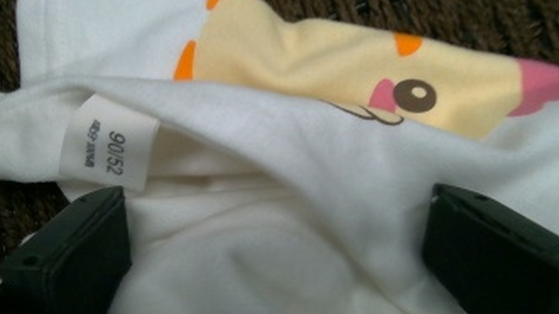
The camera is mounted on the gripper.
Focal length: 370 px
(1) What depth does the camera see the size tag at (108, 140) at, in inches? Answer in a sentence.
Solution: From the lens, the size tag at (108, 140) is about 3.5 in away.
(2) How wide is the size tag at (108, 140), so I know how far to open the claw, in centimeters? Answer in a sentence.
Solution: To grasp the size tag at (108, 140), the gripper must open about 2.1 cm.
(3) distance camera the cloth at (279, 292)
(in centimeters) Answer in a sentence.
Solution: The cloth at (279, 292) appears at a camera distance of 8.7 cm.
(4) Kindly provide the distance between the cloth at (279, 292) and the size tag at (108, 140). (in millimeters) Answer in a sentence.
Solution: Going straight from the cloth at (279, 292) to the size tag at (108, 140) covers 55 mm.
